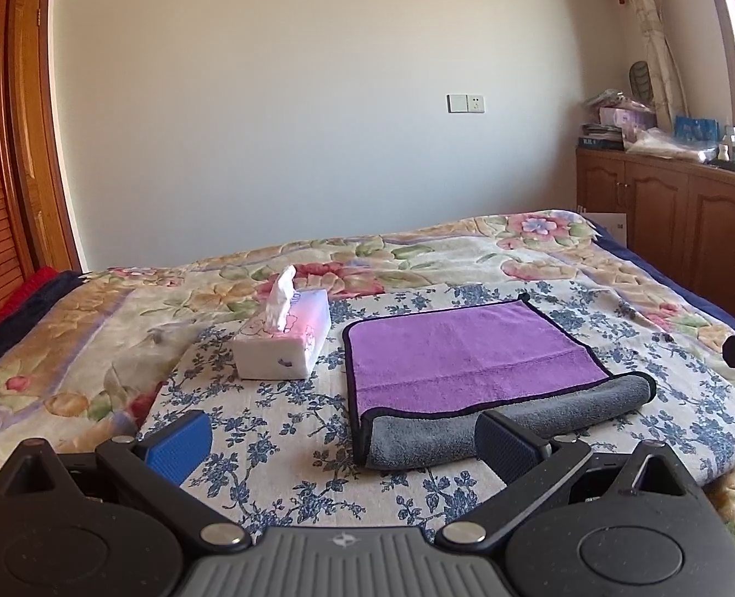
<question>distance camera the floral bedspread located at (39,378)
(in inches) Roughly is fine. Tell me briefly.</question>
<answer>Around 17 inches.</answer>
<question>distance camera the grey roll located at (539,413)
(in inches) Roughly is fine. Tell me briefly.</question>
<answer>Around 12 inches.</answer>
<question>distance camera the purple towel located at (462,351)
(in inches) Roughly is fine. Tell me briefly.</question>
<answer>Around 17 inches.</answer>
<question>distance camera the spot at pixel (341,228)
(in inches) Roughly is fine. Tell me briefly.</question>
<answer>Around 65 inches.</answer>
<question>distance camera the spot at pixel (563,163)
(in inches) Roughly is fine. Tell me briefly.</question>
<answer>Around 64 inches.</answer>
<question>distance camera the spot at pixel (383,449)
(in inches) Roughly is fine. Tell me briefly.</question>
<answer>Around 11 inches.</answer>
